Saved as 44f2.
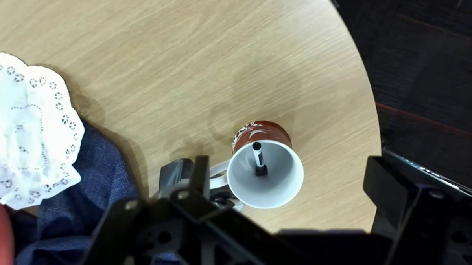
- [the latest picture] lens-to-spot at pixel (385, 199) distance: 138 millimeters
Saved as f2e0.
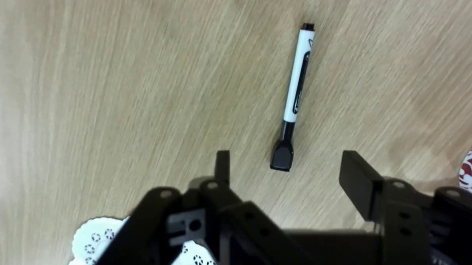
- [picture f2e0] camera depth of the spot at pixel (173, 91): 238 millimeters
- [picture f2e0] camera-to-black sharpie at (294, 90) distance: 220 millimeters
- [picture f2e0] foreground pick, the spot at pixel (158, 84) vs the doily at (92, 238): the spot at pixel (158, 84)
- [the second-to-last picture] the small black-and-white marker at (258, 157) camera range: 349 millimeters
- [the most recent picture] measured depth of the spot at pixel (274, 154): 241 millimeters
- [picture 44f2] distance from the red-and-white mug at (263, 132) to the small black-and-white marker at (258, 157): 36 millimeters
